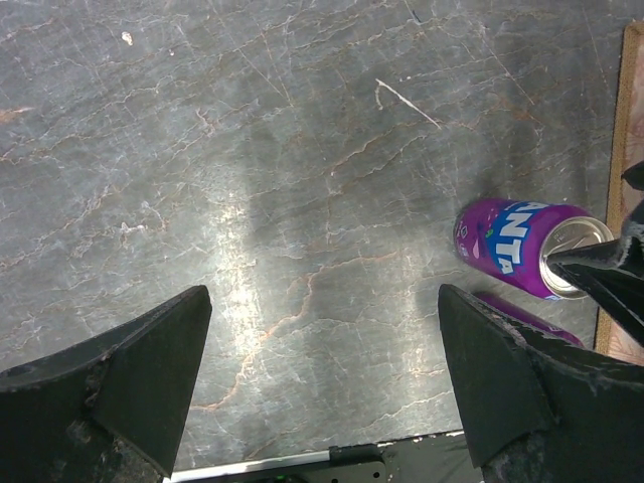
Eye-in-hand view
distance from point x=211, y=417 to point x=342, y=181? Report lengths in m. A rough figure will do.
0.24m
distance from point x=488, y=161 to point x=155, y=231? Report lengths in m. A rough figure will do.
0.29m
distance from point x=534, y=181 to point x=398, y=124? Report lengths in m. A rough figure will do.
0.14m
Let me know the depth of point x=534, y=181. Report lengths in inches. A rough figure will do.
Maybe 14in.
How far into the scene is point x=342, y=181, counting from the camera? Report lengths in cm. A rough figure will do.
It's 34cm away.
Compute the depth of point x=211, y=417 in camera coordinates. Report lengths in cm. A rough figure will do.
Estimated at 35cm.
